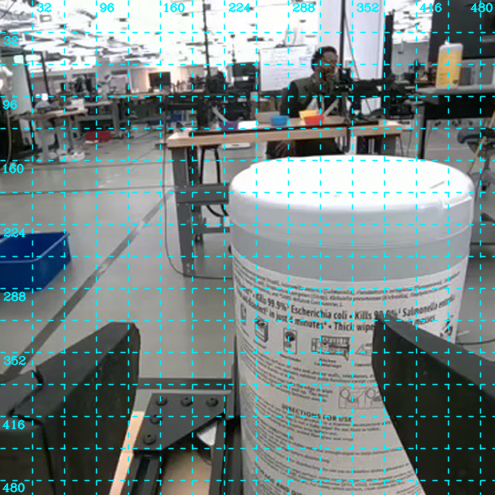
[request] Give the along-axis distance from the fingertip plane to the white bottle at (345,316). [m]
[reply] Around 0.057 metres
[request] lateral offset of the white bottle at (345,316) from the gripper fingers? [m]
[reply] Right 0.042 metres
